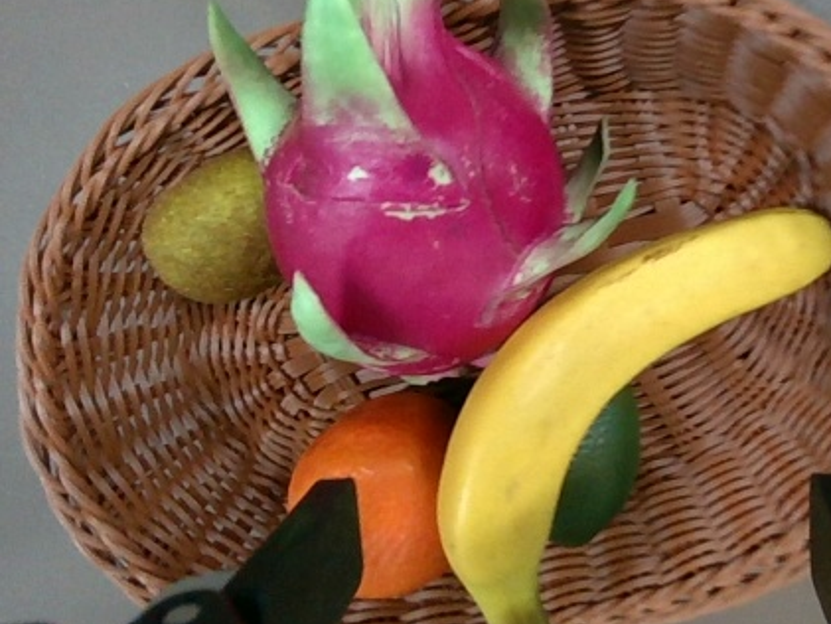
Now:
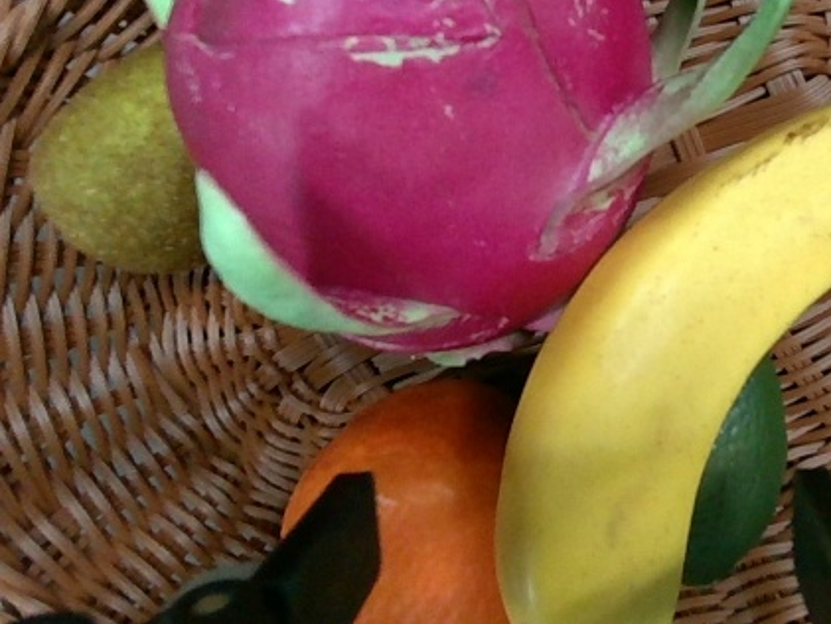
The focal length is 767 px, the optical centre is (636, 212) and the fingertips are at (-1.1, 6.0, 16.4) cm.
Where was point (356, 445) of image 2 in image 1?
[347, 433]
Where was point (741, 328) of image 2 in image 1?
[600, 377]
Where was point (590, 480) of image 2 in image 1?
[497, 463]
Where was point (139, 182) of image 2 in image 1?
[219, 246]
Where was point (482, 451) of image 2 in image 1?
[433, 442]
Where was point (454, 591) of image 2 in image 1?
[408, 532]
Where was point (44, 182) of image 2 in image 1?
[154, 240]
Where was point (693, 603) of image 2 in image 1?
[568, 561]
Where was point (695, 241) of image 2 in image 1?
[577, 322]
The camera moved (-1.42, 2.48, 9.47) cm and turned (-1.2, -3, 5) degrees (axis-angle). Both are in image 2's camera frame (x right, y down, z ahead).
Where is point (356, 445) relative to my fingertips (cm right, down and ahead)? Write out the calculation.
Match in image 1: (347, 433)
Lens distortion: small
Without the rotation = (347, 433) rotated by (1.2, 3, -5) degrees = (413, 434)
Shift in x = 413 − 356 = 57 px
Pixels from centre = 413 − 636 = -223 px
Depth = (focal length × move right − pixels from centre × move ahead) / shift = (767 × (-1.42) − (-223) × 9.47) / 57 = (-1089.14 − (-2111.81)) / 57 = 1022.67 / 57 = 17.9 cm
Right of the camera = (x − centre x) × depth / focal length = (356 − 636) × 17.9 / 767 = -6.5 cm
Down from the camera = (y − centre y) × depth / focal length = (445 − 212) × 17.9 / 767 = 5.4 cm
Offset = (right, down, depth) − fingertips = (-6.5, 5.4, 17.9) − (-1.1, 6.0, 16.4) = (-5.4, -0.6, 1.5) cm
Between the fingers? no
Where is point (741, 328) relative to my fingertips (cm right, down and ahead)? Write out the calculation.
Match in image 1: (600, 377)
Lens distortion: small
Without the rotation = (600, 377) rotated by (1.2, 3, -5) degrees = (654, 361)
Shift in x = 654 − 741 = -87 px
Pixels from centre = 654 − 636 = 18 px
Depth = (focal length × move right − pixels from centre × move ahead) / shift = (767 × (-1.42) − 18 × 9.47) / (-87) = (-1089.14 − 170.46) / (-87) = -1259.6 / (-87) = 14.5 cm
Right of the camera = (x − centre x) × depth / focal length = (741 − 636) × 14.5 / 767 = 2.0 cm
Down from the camera = (y − centre y) × depth / focal length = (328 − 212) × 14.5 / 767 = 2.2 cm
Offset = (right, down, depth) − fingertips = (2.0, 2.2, 14.5) − (-1.1, 6.0, 16.4) = (3.1, -3.8, -1.9) cm
Between the fingers? no
